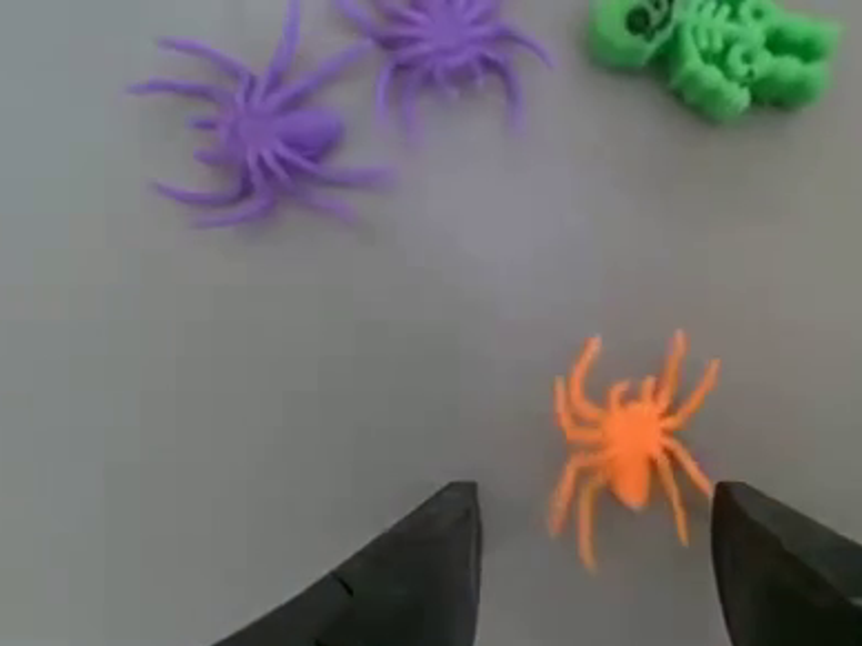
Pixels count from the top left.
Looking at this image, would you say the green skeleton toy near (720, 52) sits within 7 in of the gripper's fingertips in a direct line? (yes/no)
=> Yes
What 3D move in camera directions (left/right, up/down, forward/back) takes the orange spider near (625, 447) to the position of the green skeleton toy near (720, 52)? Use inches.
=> Right: 0.6 in, up: 2.4 in and back: 0.1 in
